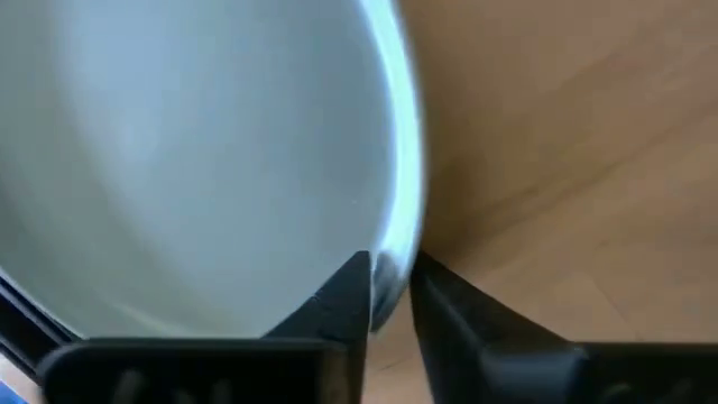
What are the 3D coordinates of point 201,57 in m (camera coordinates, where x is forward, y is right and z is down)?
(0.099, -0.044, -0.040)

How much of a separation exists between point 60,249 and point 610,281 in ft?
0.648

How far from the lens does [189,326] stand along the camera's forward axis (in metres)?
0.144

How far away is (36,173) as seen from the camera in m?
0.140

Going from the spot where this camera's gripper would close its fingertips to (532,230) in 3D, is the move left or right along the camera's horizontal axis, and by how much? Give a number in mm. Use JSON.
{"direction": "right", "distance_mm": 34}

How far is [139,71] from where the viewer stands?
10.7 cm

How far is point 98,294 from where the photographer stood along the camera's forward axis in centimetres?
15.0

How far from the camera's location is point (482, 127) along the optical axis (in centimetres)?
8.7

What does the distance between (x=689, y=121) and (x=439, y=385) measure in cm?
7.6

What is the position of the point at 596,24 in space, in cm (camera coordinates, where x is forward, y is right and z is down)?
(7.2, 4.7, -3.6)

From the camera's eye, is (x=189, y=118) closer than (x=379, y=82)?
No

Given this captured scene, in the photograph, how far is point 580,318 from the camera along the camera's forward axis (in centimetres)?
10.1

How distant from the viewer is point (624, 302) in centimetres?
9.5

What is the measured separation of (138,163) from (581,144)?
0.435 ft

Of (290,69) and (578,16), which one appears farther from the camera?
(290,69)

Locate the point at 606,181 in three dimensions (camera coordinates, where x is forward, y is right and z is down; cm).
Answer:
(8.4, 5.7, -0.6)

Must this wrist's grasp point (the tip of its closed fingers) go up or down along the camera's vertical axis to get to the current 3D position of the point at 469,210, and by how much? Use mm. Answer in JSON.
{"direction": "up", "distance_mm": 18}

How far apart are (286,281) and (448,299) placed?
6.5 centimetres

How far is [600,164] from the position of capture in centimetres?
8.2

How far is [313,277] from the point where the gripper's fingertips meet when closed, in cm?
2.8

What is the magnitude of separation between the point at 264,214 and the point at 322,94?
4.4 cm

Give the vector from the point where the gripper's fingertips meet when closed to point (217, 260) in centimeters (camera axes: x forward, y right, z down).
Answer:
(2.0, -6.2, 0.1)

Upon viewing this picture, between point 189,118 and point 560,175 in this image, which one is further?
point 189,118

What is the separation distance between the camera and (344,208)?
104mm

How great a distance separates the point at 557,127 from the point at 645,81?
0.018m
